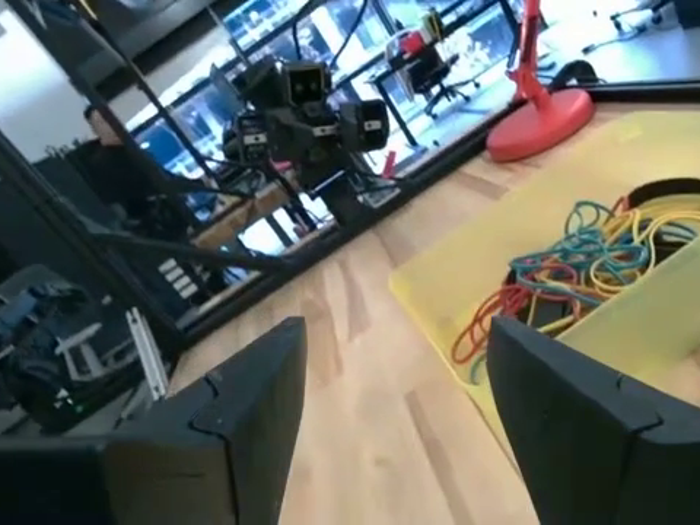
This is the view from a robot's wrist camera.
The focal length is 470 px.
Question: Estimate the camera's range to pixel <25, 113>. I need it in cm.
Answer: 307 cm

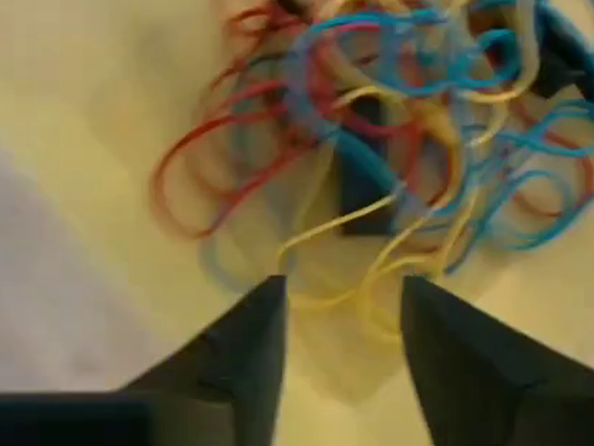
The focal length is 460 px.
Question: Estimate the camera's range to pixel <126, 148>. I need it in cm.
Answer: 19 cm

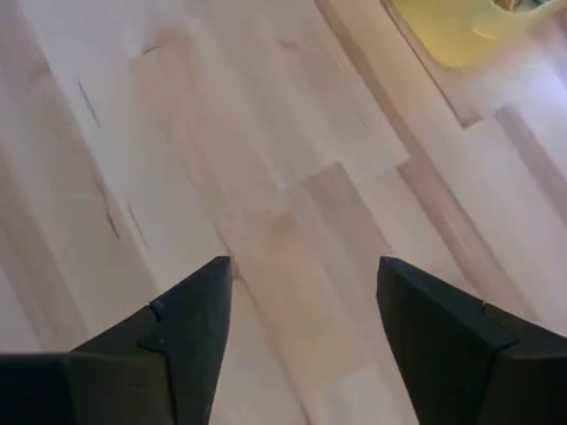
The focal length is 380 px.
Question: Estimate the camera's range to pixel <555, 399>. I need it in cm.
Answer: 5 cm

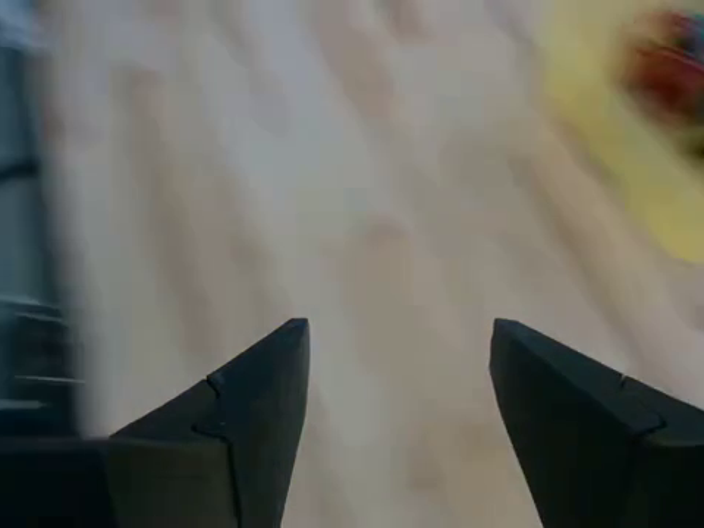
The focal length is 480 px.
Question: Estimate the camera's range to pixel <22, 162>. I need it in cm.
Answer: 41 cm

